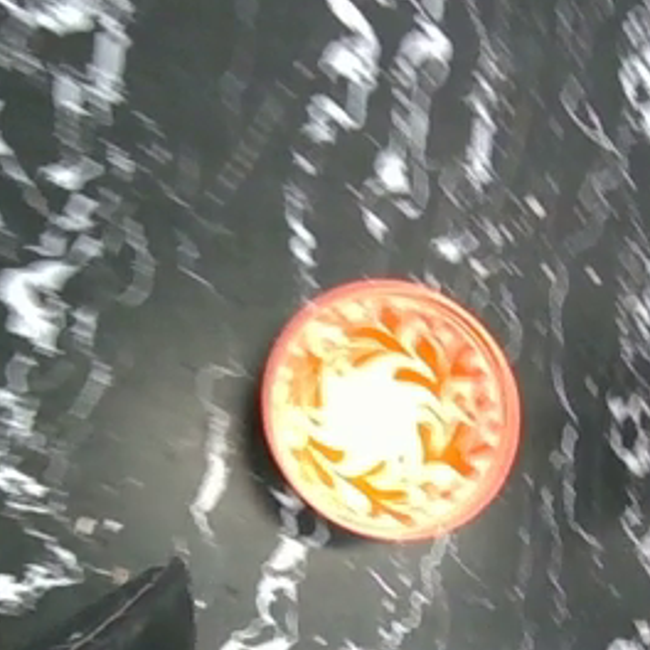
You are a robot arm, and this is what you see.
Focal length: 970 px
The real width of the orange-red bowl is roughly 0.12 meters.
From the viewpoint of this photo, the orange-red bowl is 0.47 meters away.
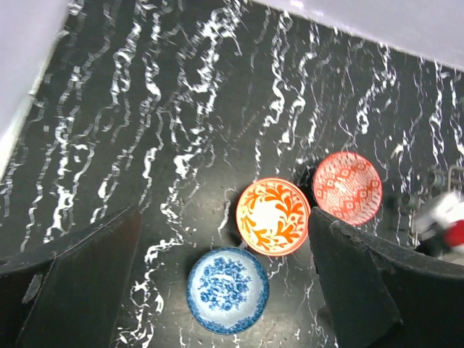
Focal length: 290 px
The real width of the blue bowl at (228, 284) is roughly 0.11 meters.
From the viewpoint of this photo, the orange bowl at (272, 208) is 0.46 meters away.
